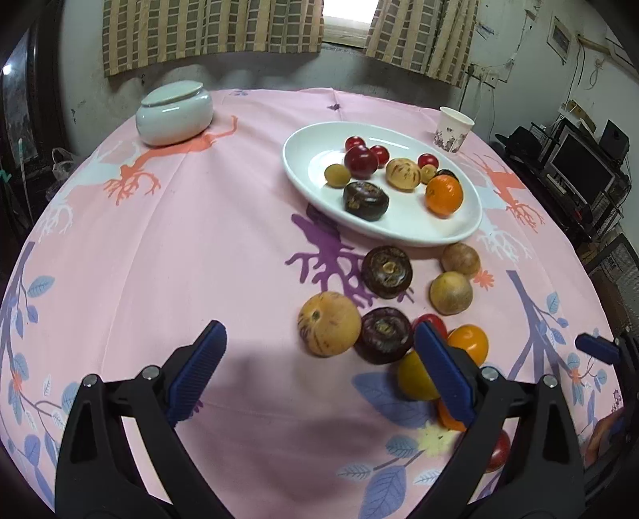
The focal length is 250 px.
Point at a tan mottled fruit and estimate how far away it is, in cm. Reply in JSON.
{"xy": [329, 321], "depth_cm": 14.2}
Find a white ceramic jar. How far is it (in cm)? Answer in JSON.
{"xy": [178, 110], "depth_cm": 27.6}
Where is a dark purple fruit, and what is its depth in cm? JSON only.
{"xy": [384, 341], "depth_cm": 15.3}
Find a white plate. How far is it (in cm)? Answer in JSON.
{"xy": [316, 146], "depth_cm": 31.1}
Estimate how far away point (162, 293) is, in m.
0.164
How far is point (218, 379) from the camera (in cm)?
13.5
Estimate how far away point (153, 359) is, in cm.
13.0
